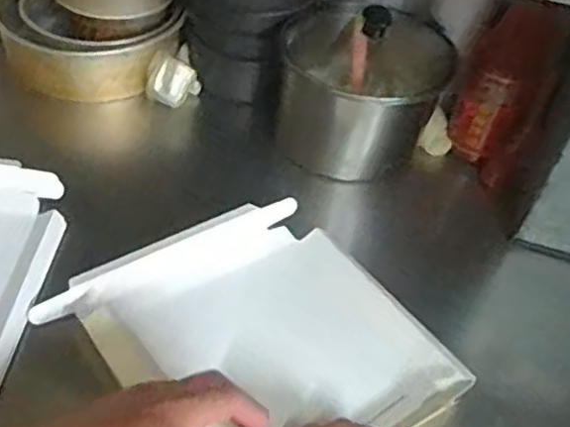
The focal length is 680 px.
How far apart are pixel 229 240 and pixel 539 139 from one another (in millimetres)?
376

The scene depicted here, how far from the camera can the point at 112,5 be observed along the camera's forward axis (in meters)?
0.866

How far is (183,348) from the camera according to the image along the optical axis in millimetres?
605

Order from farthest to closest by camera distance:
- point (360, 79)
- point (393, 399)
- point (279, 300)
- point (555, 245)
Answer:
point (360, 79) > point (555, 245) > point (279, 300) > point (393, 399)

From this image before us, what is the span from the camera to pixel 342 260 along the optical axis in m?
0.720

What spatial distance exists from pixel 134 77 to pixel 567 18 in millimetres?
480

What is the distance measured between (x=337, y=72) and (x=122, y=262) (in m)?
0.393

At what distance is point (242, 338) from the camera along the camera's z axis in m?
0.636

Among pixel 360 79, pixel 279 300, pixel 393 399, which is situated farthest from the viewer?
pixel 360 79

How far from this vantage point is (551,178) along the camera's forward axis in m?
0.704

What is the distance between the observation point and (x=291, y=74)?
789mm

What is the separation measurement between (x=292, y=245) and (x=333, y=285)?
0.199ft

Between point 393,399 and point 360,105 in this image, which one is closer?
point 393,399

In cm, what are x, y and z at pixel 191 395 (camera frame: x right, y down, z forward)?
(-6.5, 12.7, 46.8)

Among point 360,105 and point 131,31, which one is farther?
point 131,31

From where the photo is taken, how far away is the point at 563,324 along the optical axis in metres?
0.830

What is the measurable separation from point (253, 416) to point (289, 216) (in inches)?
11.43

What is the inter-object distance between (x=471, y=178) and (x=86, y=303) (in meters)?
0.498

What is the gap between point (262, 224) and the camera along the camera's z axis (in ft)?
2.370

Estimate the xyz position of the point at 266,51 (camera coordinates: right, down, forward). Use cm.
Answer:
(-2.5, -19.9, 84.2)

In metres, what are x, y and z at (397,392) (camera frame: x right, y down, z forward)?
(0.096, 0.158, 0.619)

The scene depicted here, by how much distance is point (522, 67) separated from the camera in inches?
30.78

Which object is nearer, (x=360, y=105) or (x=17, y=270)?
(x=17, y=270)
